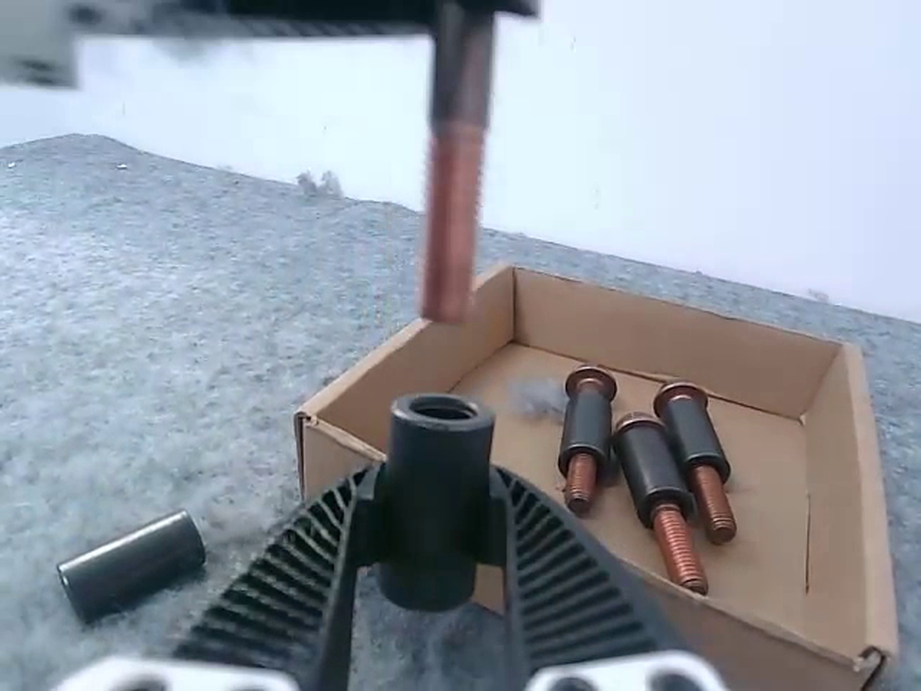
In the real world, how wide is the loose black sleeve? In cm, please. roughly 1.9 cm
what is distance of the box to the camera
In cm, please. roughly 28.4 cm
Camera-to-loose black sleeve range? In cm, please. roughly 18.7 cm
